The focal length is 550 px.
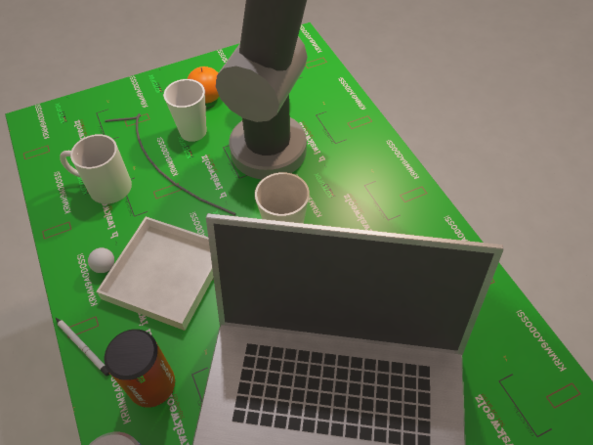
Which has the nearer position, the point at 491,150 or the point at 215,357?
the point at 215,357

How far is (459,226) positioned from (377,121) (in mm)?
273

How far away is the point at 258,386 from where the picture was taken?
2.524 feet

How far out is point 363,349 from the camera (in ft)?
2.622

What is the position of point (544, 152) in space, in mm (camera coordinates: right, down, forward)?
(1008, -286, 2245)

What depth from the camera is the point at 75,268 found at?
89.5cm

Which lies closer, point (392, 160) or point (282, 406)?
point (282, 406)

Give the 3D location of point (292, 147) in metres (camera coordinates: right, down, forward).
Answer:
(-0.007, -0.135, 0.992)

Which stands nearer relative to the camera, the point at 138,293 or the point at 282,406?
the point at 282,406

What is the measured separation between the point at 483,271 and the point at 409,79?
1.979 m

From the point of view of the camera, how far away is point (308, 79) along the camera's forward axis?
1.145m

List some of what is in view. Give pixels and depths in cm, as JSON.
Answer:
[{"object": "cup", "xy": [190, 114], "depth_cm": 98.4}, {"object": "can", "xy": [140, 368], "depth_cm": 67.4}]

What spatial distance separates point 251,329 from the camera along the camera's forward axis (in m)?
0.819

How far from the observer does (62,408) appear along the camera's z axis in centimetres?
168.4

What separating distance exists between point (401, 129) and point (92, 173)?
1.651m

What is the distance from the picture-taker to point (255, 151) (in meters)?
0.979

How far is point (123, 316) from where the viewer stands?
846mm

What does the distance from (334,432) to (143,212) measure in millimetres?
486
